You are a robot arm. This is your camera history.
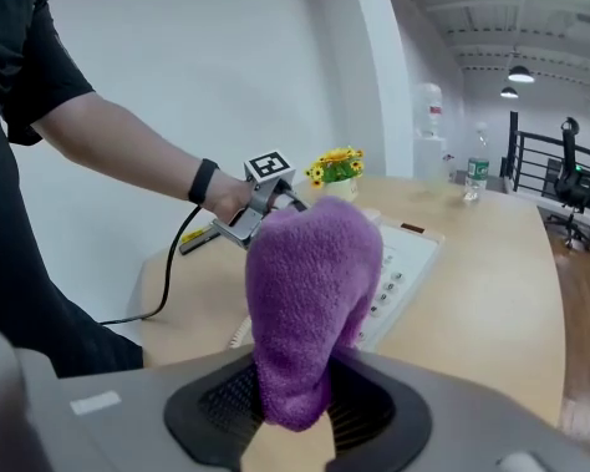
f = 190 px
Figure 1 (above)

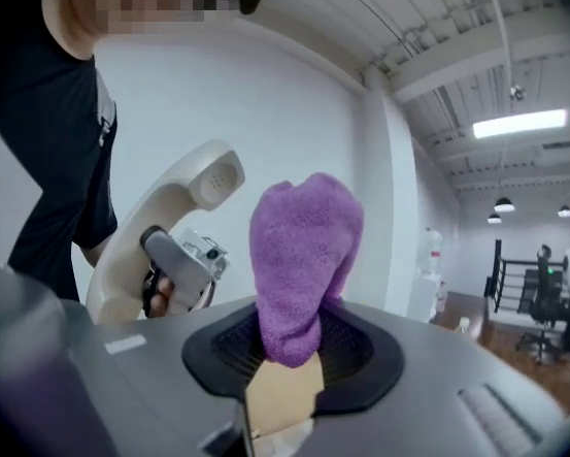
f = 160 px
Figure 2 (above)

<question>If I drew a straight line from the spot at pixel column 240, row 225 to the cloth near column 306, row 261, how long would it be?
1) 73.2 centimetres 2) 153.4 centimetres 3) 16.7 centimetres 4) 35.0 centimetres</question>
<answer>1</answer>
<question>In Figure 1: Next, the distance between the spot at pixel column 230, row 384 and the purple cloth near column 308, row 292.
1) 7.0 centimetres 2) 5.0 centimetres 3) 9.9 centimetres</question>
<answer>2</answer>
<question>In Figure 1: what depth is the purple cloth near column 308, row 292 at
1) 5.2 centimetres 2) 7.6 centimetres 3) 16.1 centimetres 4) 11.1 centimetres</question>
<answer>2</answer>
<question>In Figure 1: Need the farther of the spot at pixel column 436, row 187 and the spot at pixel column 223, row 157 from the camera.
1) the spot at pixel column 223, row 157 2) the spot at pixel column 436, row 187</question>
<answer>1</answer>
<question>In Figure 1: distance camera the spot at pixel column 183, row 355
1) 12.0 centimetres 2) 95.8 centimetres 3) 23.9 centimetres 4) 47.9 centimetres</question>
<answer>3</answer>
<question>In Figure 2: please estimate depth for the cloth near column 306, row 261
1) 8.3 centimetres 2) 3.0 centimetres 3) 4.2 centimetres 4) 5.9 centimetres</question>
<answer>1</answer>
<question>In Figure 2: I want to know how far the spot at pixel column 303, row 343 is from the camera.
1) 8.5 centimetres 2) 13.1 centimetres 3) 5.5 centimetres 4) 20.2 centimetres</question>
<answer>1</answer>
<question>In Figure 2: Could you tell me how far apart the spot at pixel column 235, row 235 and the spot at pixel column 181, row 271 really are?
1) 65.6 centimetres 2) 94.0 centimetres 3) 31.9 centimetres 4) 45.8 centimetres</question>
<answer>1</answer>
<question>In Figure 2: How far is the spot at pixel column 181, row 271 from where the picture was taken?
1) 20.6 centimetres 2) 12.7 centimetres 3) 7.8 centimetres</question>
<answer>2</answer>
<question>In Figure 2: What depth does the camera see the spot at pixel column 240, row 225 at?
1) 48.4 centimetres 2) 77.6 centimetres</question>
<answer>2</answer>
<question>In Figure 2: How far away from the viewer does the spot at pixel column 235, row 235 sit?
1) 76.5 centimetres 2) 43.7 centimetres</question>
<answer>1</answer>
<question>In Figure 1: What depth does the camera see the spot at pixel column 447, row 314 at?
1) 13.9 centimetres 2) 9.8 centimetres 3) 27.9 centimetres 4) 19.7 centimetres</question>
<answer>4</answer>
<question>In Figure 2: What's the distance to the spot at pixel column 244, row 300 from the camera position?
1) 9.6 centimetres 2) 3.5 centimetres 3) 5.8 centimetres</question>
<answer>1</answer>
